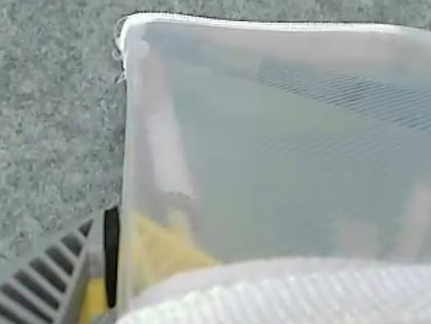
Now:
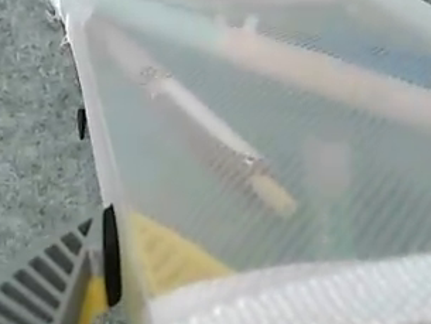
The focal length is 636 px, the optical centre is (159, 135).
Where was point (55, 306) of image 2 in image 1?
on the gripper
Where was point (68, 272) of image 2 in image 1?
on the gripper
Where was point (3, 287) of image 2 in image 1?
on the gripper
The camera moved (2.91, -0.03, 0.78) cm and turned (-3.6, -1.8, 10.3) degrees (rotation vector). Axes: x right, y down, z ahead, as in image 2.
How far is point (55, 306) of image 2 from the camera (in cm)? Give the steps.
Same point in image 1: it moves with the camera, so can't triangulate
Depth ≈ 8.4 cm
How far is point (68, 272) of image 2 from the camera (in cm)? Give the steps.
Same point in image 1: it moves with the camera, so can't triangulate
Depth ≈ 9.1 cm
